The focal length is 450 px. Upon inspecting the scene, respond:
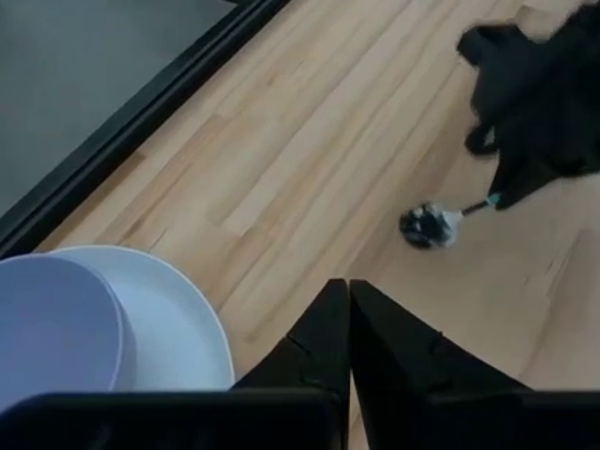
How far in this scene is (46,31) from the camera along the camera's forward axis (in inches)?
83.52

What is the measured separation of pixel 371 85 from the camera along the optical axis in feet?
1.50

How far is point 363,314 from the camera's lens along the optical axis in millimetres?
86

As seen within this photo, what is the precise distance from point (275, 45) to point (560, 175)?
0.34m

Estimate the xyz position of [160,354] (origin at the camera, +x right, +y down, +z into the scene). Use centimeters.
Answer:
(-9.9, 9.3, 32.2)

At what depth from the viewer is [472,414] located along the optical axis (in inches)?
1.77

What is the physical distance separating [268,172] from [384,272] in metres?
0.14

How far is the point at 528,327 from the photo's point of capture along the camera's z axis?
1.023 ft

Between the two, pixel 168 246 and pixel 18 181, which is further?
pixel 18 181

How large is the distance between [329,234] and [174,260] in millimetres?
131

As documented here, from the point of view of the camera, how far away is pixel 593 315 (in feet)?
1.02

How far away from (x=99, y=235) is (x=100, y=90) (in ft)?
5.48

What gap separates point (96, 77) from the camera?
1890 mm

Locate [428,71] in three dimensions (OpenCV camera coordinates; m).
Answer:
(0.132, -0.157, 0.458)

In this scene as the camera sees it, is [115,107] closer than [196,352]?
No

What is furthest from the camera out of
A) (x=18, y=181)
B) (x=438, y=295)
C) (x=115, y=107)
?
(x=115, y=107)

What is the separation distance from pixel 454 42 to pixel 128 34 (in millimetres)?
1929

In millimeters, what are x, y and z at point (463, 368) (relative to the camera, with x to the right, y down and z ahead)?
(24, 21, 65)

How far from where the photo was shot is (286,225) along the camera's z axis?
1.249 feet

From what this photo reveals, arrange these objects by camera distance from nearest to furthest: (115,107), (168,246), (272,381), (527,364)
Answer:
(272,381)
(527,364)
(168,246)
(115,107)

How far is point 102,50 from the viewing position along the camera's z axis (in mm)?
1987

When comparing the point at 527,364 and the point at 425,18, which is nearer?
the point at 527,364

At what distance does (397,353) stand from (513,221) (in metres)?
0.33
